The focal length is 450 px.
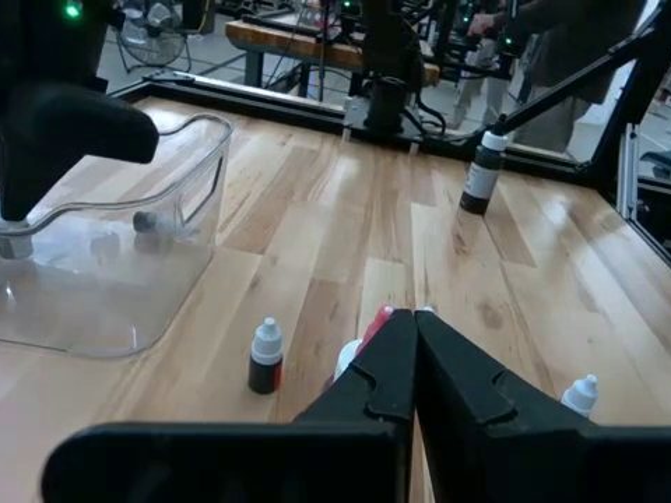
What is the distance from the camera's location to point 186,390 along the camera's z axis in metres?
0.267

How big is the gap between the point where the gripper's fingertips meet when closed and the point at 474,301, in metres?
0.298

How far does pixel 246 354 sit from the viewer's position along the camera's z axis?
0.976 feet

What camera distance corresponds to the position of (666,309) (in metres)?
0.423

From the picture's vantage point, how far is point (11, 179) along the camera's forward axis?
0.295 metres

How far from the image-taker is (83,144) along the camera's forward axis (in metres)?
0.241

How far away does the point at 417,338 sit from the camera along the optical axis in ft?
0.281

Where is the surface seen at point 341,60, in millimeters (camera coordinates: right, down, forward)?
(25, -680, 1622)

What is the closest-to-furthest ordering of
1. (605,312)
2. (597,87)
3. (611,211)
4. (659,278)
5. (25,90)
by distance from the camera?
(25,90) → (605,312) → (659,278) → (611,211) → (597,87)

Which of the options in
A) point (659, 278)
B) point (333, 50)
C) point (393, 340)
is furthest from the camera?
point (333, 50)

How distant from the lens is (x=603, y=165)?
0.693 meters

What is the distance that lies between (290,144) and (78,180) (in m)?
0.275

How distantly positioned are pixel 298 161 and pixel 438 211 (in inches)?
7.71

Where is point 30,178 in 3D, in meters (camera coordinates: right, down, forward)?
(-0.188, -0.045, 0.297)

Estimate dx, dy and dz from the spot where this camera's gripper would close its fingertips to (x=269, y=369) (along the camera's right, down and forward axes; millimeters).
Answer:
(-58, 48, 156)

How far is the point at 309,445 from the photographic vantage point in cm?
3.4

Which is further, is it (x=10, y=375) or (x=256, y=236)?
(x=256, y=236)

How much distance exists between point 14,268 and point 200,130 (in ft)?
1.223

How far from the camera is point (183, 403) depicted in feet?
0.854

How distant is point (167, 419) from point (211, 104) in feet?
1.954

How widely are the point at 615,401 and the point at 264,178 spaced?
1.362ft

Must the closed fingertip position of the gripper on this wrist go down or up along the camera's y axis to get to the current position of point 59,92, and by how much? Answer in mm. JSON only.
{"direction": "up", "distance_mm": 97}

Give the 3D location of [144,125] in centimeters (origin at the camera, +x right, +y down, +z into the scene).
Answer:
(-10.3, -6.9, 25.7)

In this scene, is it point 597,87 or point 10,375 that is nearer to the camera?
point 10,375

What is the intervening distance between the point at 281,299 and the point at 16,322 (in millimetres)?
165

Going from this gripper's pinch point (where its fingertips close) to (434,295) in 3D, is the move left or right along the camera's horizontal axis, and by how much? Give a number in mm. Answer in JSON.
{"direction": "right", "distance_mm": 65}
